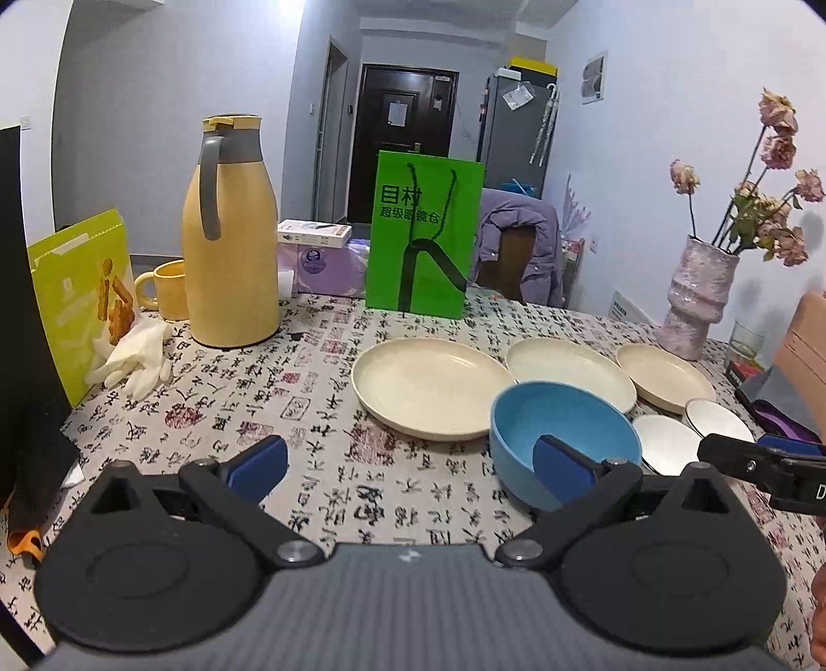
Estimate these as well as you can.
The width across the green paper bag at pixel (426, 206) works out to 17.2 cm.
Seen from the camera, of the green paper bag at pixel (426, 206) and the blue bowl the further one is the green paper bag.
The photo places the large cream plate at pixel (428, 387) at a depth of 48.4 cm.
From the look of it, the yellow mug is 53.0 cm from the camera.
